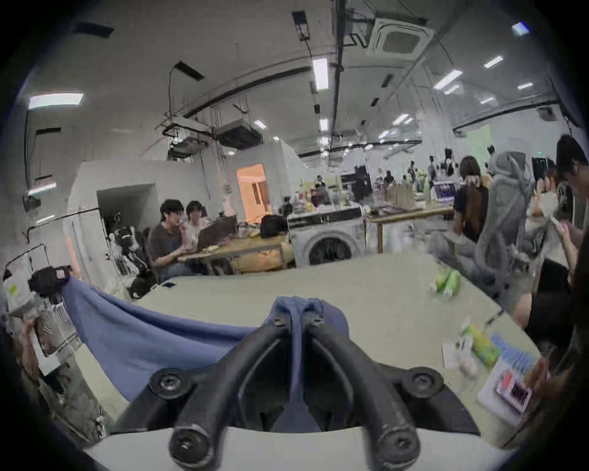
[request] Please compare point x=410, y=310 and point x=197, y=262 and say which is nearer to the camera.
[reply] point x=410, y=310
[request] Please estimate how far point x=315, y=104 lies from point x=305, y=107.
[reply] 0.50 m
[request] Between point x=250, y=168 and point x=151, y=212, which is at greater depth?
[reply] point x=250, y=168
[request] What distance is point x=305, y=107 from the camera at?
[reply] 6.67 m
